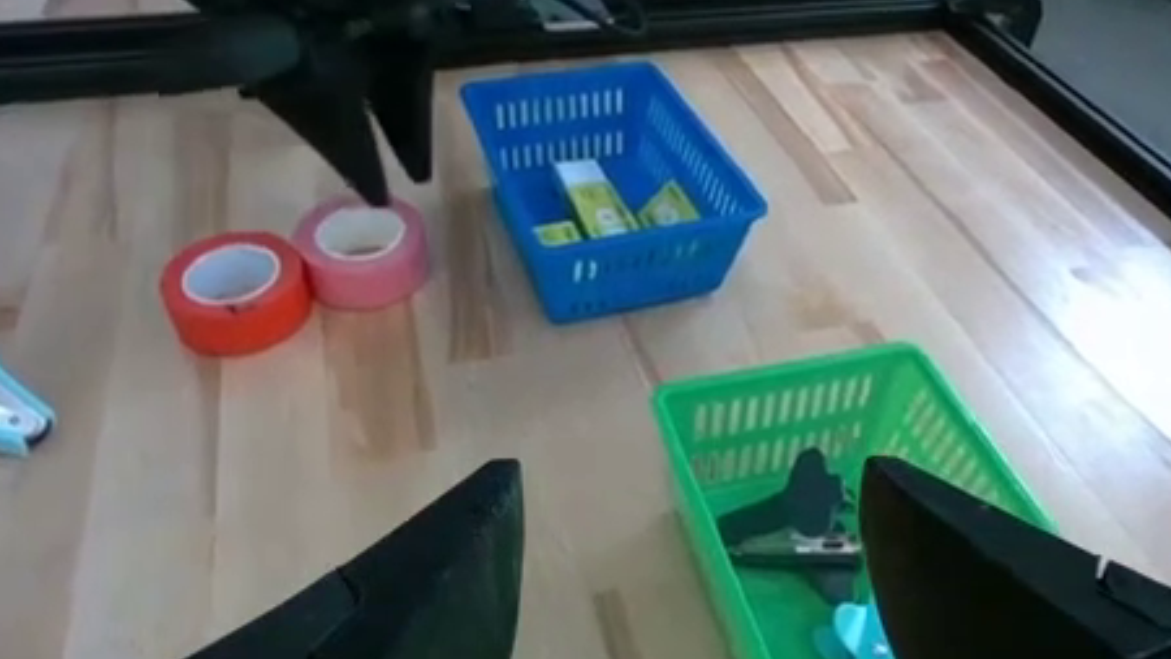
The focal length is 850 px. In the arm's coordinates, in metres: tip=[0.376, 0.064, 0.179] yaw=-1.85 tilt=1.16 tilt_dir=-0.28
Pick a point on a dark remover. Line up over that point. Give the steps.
Dark remover: pixel (807, 514)
Spot straight below the gripper: below the picture
Gap right in the picture ≈ 0.051 m
Gap up in the picture ≈ 0.109 m
Picture right, in the arm's axes = (cos(yaw), sin(yaw)) = (cos(-1.85), sin(-1.85)) = (-0.276, -0.961)
Picture up, in the arm's axes = (-sin(yaw), cos(yaw)) = (0.961, -0.276)
Move = gap right × picture right + gap up × picture up = 0.051 × (-0.276, -0.961) + 0.109 × (0.961, -0.276) = (0.091, -0.079) m
Goal = tip + move = (0.376, 0.064) + (0.091, -0.079) = (0.467, -0.015) m
Distance to move = √(0.091² + (-0.079)²) = 0.121 m
Already lined up (within 0.02 m)? 0.121 ≥ 0.02, so no
